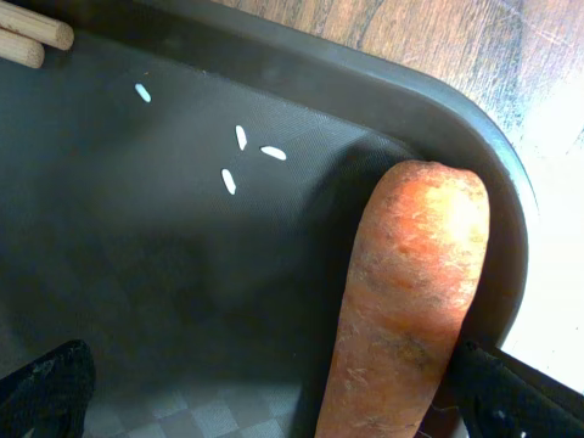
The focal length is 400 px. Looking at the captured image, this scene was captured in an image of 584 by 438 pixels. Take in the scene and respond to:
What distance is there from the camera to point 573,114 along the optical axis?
0.10 m

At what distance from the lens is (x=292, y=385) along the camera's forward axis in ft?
0.40

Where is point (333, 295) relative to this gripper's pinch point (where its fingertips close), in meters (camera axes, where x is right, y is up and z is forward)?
(0.018, 0.012, 0.020)

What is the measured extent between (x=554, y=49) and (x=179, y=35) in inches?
3.70

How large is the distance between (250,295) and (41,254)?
67 mm

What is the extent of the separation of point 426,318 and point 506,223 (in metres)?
0.03

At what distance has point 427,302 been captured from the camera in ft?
0.28

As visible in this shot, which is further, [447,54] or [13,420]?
[447,54]

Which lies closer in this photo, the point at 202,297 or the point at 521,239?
the point at 521,239

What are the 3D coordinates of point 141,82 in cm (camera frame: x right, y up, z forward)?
(-4.2, 3.8, 10.8)

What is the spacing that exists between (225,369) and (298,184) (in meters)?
0.06

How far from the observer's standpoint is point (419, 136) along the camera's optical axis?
0.10 meters

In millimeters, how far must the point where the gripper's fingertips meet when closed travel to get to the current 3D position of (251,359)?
28

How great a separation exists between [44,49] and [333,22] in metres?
0.08

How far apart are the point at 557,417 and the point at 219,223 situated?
8.6cm

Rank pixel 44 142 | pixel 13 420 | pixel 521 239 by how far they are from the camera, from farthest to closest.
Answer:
pixel 44 142
pixel 521 239
pixel 13 420

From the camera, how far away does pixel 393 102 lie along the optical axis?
94 mm

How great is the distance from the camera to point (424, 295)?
8.4 centimetres

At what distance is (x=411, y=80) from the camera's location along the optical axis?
0.288 feet

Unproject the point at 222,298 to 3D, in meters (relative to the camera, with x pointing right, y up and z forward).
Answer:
(-0.021, -0.024, 0.118)

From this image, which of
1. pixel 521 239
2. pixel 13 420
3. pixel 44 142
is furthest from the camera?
pixel 44 142

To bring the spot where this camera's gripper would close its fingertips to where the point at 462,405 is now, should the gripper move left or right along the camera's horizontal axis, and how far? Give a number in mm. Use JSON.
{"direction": "right", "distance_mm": 45}

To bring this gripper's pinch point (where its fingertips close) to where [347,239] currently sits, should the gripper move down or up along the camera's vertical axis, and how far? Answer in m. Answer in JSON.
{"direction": "up", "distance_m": 0.028}

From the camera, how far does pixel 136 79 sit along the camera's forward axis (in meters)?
0.11

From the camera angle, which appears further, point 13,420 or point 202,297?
point 202,297

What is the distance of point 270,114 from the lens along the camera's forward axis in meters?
0.11

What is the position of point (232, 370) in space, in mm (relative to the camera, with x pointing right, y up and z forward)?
(-18, -47, 121)
